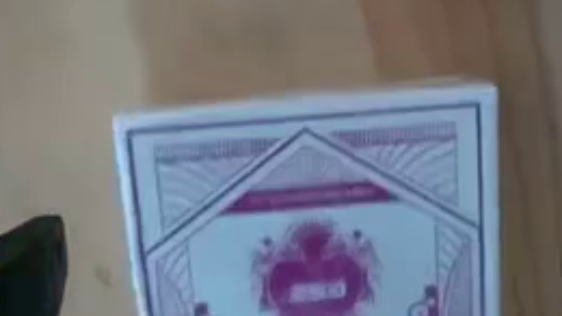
The distance from the camera to the surface at (461, 308) comes out to 127 millimetres.
The surface at (472, 135) lies at roughly 122 millimetres from the camera.
Taking depth into account, the surface at (182, 141) and the surface at (217, 200) are 12 millimetres apart.
The surface at (217, 200) lies at roughly 121 millimetres from the camera.
The distance of the surface at (282, 27) from the surface at (191, 109) is about 27 millimetres.
The photo places the surface at (282, 27) at a depth of 134 millimetres.
